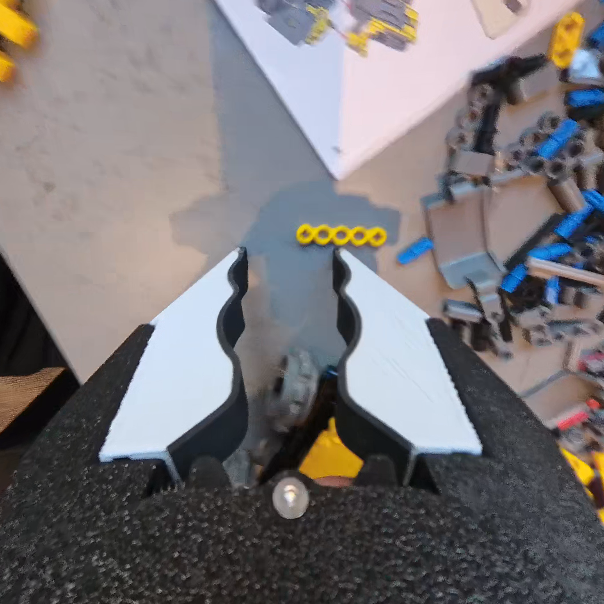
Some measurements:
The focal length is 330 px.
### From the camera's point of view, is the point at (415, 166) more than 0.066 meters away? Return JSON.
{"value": true}

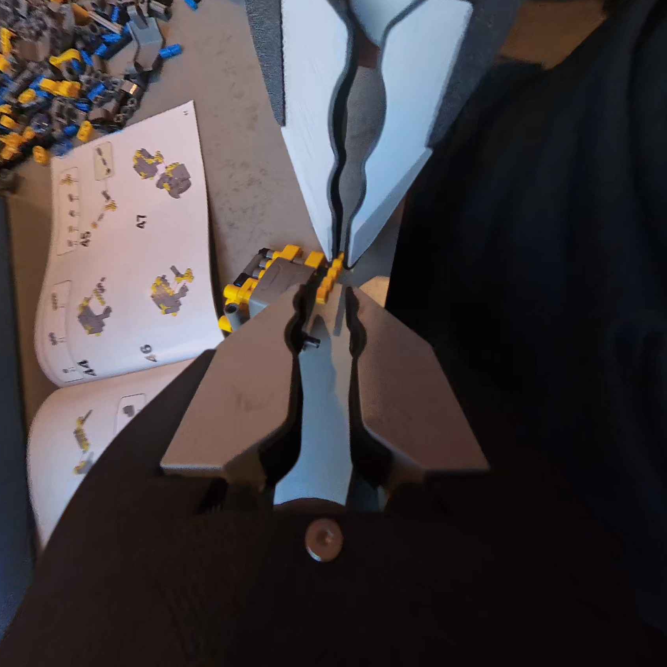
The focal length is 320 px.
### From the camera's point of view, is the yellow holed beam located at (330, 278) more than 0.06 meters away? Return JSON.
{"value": true}

